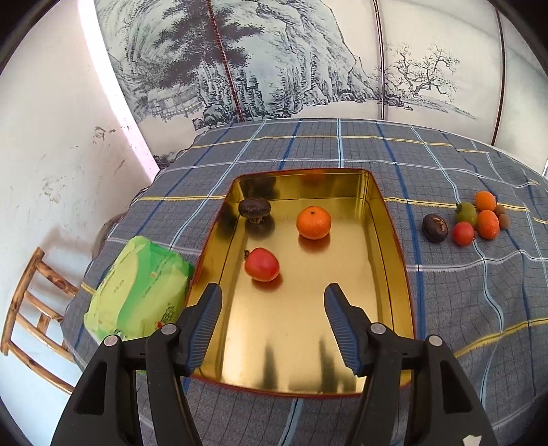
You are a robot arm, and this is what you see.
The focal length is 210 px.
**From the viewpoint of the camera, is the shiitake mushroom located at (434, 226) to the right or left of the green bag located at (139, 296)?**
right

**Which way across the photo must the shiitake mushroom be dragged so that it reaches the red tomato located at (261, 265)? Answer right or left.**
left

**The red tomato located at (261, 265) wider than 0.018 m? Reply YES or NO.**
YES

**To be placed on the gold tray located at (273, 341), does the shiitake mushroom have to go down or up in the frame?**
down

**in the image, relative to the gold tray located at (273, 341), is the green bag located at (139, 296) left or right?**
left

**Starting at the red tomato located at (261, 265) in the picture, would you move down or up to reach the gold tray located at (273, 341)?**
down

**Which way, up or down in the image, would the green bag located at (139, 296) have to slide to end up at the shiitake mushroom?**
up

